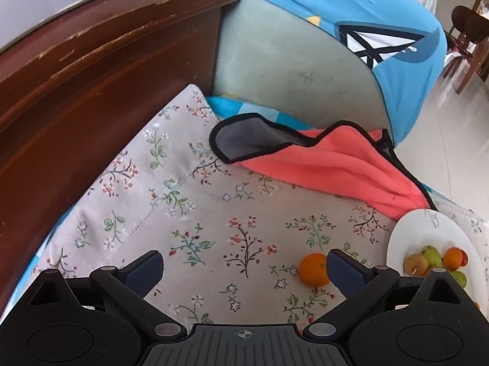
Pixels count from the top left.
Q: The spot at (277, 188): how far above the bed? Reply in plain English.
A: Its height is 0.0 centimeters.
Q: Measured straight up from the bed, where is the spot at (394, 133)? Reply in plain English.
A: Its height is 4.8 centimeters.
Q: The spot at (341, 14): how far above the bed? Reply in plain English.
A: It's 17.6 centimeters up.
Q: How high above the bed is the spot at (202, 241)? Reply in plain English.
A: Its height is 0.0 centimeters.
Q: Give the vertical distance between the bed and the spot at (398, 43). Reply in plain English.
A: It's 17.3 centimeters up.
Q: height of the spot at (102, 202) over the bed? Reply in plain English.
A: It's 2.9 centimeters up.
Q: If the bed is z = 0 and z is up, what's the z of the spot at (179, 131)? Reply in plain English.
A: It's 2.4 centimeters up.
